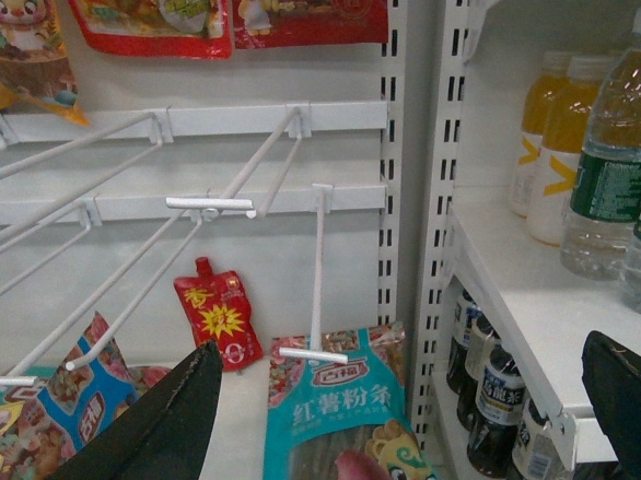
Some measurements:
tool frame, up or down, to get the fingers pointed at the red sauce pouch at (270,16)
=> Up
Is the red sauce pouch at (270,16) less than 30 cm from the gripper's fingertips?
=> No
